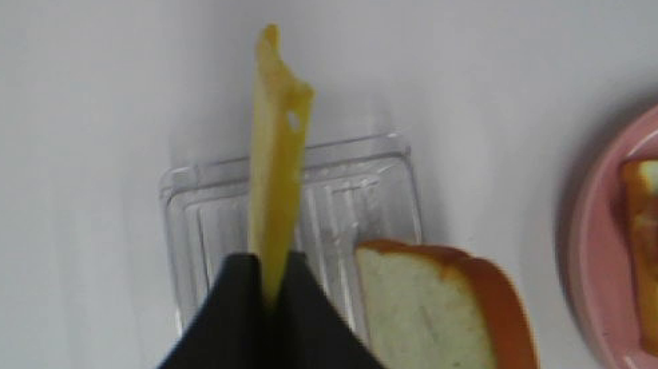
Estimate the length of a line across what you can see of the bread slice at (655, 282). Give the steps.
Actual size: about 10.8 cm
Edge pixels: (655, 161), (655, 354)
Apparent size = 354 - 161 = 193 px
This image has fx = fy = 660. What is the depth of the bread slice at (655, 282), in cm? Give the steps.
Distance from the camera = focal length * actual size / apparent size = 660 * 10.8 / 193 = 36.9 cm
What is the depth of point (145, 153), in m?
0.389
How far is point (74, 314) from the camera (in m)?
0.375
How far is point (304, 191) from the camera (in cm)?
39.1
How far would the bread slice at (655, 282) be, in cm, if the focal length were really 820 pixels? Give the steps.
Distance from the camera = focal length * actual size / apparent size = 820 * 10.8 / 193 = 45.9 cm
